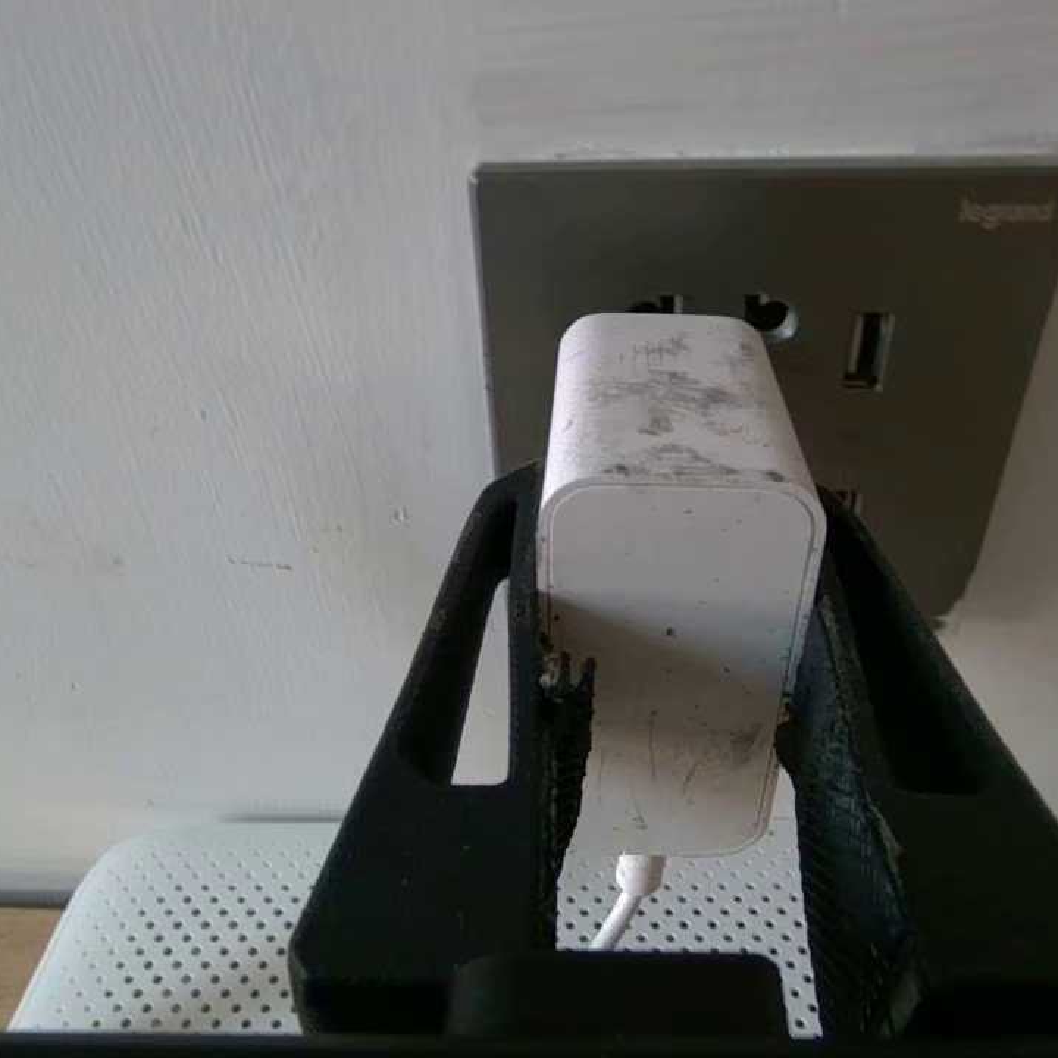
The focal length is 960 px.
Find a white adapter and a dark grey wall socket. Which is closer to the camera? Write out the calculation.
White adapter: pixel (678, 501), depth ≈ 9.5 cm
Dark grey wall socket: pixel (880, 262), depth ≈ 14.2 cm
Comparison: 9.5 < 14.2
Closer: white adapter
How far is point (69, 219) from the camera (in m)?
0.157
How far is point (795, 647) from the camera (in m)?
0.104
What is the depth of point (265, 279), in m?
0.160
